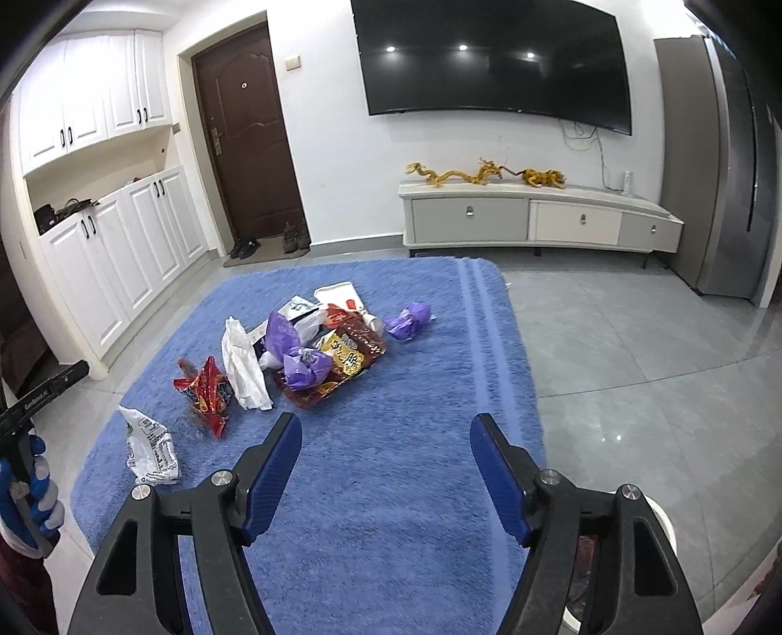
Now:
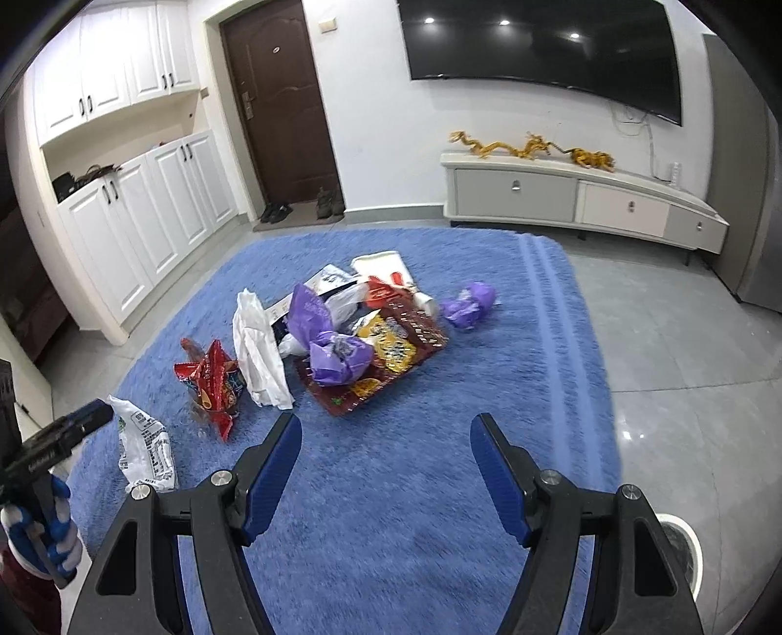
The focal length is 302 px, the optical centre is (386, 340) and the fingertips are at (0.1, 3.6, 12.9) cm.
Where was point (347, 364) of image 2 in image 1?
[312, 370]
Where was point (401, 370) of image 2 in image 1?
[353, 373]
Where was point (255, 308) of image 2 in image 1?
[239, 332]
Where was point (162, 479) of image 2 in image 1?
[167, 470]
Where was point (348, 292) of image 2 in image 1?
[312, 317]
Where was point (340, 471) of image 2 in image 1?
[311, 451]
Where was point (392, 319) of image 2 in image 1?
[346, 335]
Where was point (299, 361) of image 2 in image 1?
[275, 373]
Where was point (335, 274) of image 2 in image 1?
[300, 304]
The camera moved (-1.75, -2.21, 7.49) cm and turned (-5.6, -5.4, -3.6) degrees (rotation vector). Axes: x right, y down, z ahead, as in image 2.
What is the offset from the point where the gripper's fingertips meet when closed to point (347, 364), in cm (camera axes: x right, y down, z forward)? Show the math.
In image 1: (312, 370)
Lens distortion: small
Corrected for the turn = (312, 370) rotated by (5.6, 5.4, 3.6) degrees = (341, 336)
Disparity in y = 336 - 364 = -28 px
Pixels from centre = 336 - 340 = -4 px
Depth = (focal length · move down - pixels from centre · move ahead) / disparity = (302 · (-2.21) - (-4) · 7.49) / (-28) = (-667.42 - (-29.96)) / (-28) = -637.46 / (-28) = 22.8 cm
Right of the camera = (x - centre x) · depth / focal length = (347 - 386) · 22.8 / 302 = -2.9 cm
Down from the camera = (y - centre y) · depth / focal length = (364 - 340) · 22.8 / 302 = 1.8 cm
From the fingertips = (right, down, depth) - fingertips = (-2.9, 1.8, 22.8) - (0.1, 3.6, 12.9) = (-3.0, -1.8, 9.9) cm
If I closed now, would that point be between the fingertips? no
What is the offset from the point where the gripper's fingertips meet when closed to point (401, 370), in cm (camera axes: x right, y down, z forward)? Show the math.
In image 1: (353, 373)
Lens distortion: small
Corrected for the turn = (353, 373) rotated by (5.6, 5.4, 3.6) degrees = (381, 342)
Disparity in y = 342 - 370 = -28 px
Pixels from centre = 342 - 340 = 2 px
Depth = (focal length · move down - pixels from centre · move ahead) / disparity = (302 · (-2.21) - 2 · 7.49) / (-28) = (-667.42 - 14.98) / (-28) = -682.4 / (-28) = 24.4 cm
Right of the camera = (x - centre x) · depth / focal length = (401 - 386) · 24.4 / 302 = 1.2 cm
Down from the camera = (y - centre y) · depth / focal length = (370 - 340) · 24.4 / 302 = 2.4 cm
From the fingertips = (right, down, depth) - fingertips = (1.2, 2.4, 24.4) - (0.1, 3.6, 12.9) = (1.1, -1.2, 11.5) cm
If I closed now, would that point be between the fingertips? no
